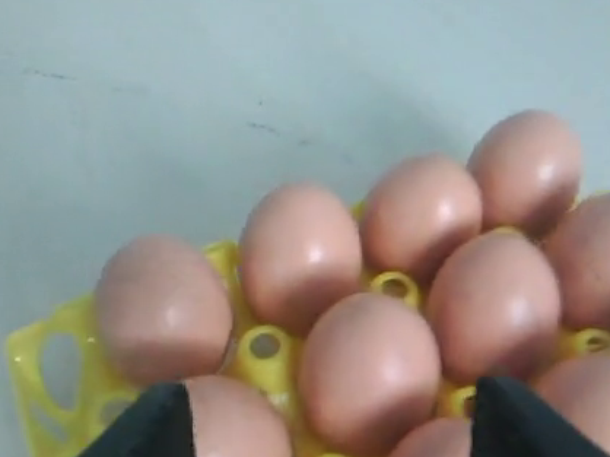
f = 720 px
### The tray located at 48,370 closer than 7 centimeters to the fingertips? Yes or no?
no

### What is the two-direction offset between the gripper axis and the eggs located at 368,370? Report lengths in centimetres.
right 1.3 centimeters, down 3.4 centimeters

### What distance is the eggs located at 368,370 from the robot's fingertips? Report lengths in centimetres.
8.3 centimeters

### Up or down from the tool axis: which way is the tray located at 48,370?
down

